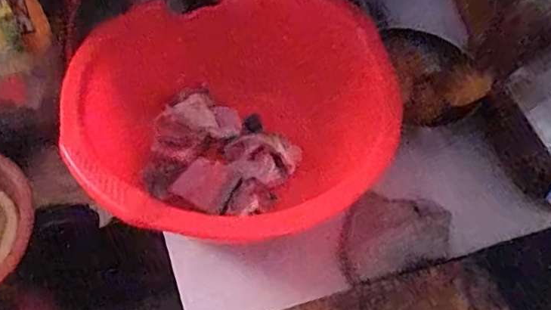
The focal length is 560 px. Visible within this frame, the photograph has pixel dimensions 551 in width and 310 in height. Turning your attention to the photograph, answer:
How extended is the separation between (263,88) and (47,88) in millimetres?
321

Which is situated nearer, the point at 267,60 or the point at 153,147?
the point at 153,147

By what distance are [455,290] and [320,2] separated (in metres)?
0.312

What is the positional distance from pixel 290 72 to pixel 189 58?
0.113 m

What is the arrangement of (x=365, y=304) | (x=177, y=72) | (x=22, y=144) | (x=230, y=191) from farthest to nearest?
(x=22, y=144) → (x=177, y=72) → (x=230, y=191) → (x=365, y=304)

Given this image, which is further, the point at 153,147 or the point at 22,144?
the point at 22,144

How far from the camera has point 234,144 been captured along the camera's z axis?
22.50 inches

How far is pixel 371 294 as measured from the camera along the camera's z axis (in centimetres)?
47.5

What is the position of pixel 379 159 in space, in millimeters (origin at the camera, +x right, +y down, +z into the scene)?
(84, 3, 475)

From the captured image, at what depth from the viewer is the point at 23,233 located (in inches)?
24.95

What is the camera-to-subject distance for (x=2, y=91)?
0.719 meters

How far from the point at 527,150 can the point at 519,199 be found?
4.9cm

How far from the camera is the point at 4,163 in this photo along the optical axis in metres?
0.679

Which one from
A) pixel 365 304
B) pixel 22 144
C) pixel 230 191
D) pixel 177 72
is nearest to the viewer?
pixel 365 304

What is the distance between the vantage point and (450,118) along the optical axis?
23.01 inches

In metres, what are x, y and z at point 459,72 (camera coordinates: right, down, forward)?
(0.185, -0.085, 0.592)

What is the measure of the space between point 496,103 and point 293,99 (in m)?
0.205

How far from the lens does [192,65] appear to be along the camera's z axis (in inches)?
23.60

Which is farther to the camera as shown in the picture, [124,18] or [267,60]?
[267,60]

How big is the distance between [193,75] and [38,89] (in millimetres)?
271

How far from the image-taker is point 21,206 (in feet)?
2.238

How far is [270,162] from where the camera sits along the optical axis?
56.9 centimetres

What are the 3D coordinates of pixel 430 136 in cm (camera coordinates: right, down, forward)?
(15.2, -1.9, 57.7)
